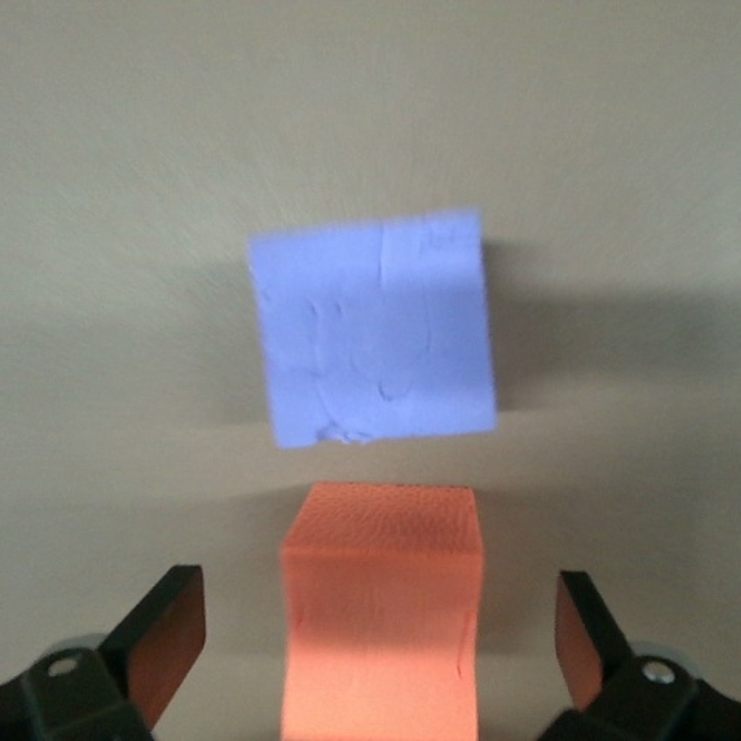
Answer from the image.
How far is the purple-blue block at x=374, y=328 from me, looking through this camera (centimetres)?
~16.0cm
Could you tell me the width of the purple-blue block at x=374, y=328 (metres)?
~0.060m
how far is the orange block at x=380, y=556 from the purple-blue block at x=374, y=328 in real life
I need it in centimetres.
~6.5cm
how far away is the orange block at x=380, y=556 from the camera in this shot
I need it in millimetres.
~171mm
